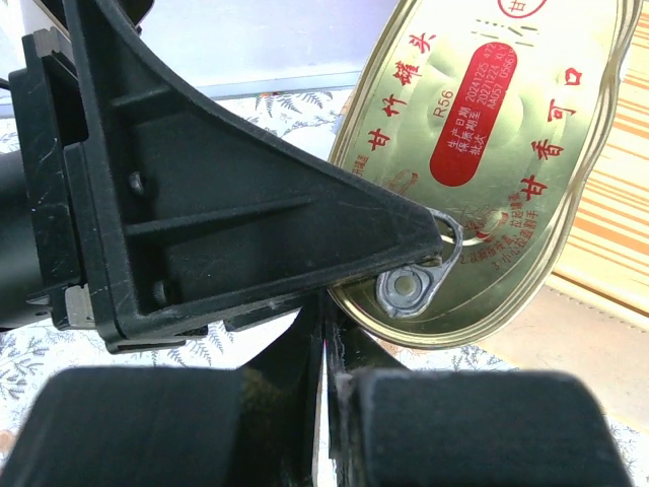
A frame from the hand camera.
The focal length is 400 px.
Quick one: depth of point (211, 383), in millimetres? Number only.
33

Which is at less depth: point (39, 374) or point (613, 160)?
point (613, 160)

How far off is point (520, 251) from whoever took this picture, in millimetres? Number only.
130

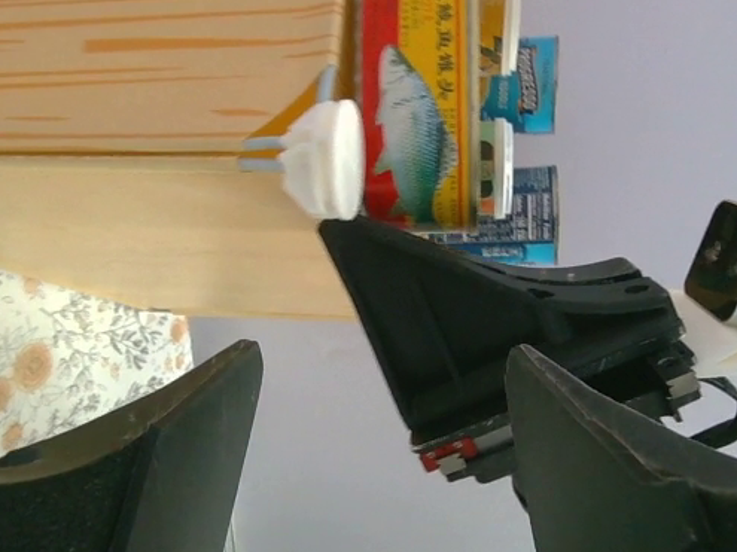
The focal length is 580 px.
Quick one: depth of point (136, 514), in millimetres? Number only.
83

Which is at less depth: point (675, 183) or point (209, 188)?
point (209, 188)

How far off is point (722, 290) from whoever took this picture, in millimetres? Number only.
209

